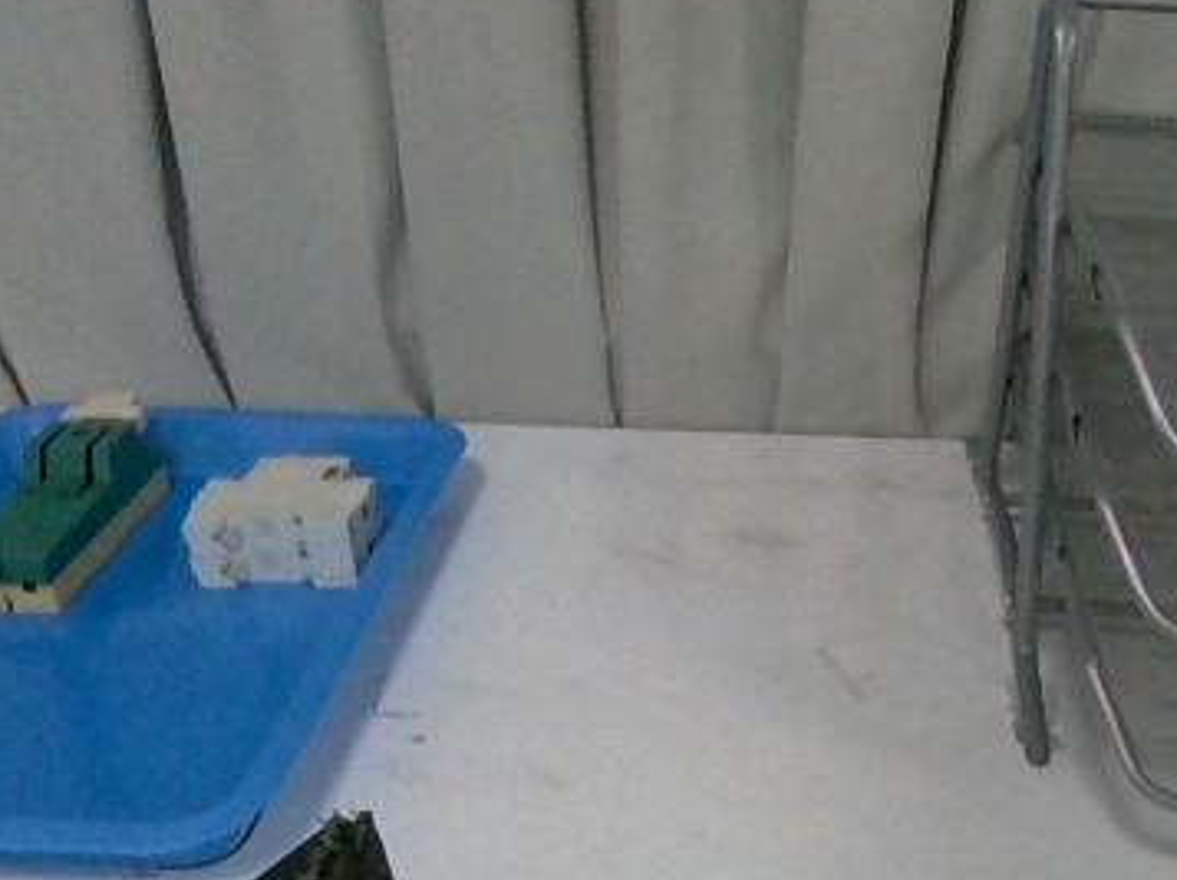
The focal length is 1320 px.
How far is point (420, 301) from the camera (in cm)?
69.5
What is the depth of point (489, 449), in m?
0.73
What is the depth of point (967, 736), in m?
0.53
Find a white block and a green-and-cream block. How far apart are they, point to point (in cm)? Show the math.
White block: pixel (275, 532), depth: about 60.5 cm
Green-and-cream block: pixel (57, 515), depth: about 61.2 cm
Difference in the image plane: about 10.6 cm
Depth difference = 61.2 - 60.5 = 0.7 cm
Straight-line distance = sqrt(difference in the image plane^2 + depth difference^2) = sqrt(10.6^2 + 0.7^2) = 10.6 cm
